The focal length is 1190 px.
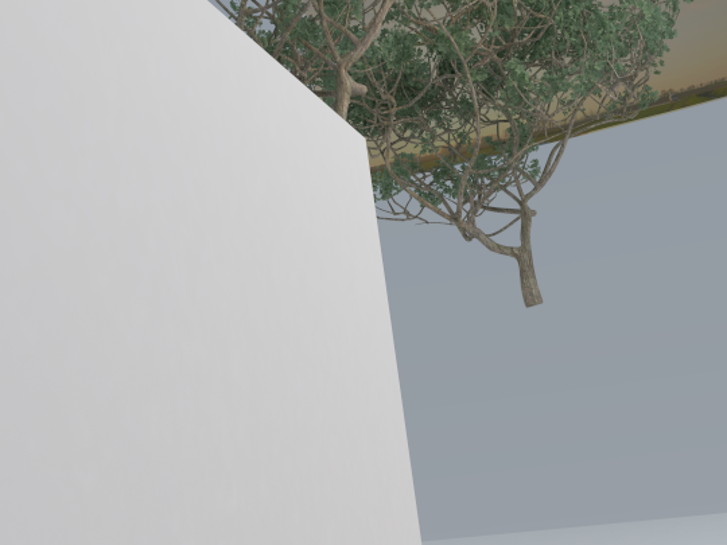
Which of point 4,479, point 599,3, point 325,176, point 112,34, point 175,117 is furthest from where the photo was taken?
point 599,3

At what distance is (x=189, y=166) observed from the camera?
332cm

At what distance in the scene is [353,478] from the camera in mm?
4603

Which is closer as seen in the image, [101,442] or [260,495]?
[101,442]

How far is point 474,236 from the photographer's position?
46.6 feet

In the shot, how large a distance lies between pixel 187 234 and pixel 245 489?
0.74 meters

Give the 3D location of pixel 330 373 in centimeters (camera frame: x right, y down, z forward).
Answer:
(-13, 38, 451)

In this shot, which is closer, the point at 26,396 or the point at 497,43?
the point at 26,396

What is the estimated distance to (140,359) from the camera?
275 cm

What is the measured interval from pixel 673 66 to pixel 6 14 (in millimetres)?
17184

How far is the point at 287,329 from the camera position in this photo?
13.2 ft

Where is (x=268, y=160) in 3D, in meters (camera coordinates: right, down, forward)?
(-0.33, -0.39, 4.14)

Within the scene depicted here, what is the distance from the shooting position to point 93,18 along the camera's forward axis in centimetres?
282

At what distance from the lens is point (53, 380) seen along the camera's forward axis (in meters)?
2.30

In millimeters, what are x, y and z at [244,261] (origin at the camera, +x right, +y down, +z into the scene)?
(-370, -33, 3674)

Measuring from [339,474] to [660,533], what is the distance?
9.00 meters

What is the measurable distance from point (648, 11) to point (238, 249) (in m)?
8.88

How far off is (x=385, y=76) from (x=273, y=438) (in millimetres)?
11048

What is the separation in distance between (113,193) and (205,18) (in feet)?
3.64

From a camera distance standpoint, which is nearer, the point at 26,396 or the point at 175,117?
the point at 26,396

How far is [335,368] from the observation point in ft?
15.1

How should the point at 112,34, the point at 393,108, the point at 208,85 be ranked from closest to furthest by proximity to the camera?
the point at 112,34, the point at 208,85, the point at 393,108

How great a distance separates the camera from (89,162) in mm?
2656
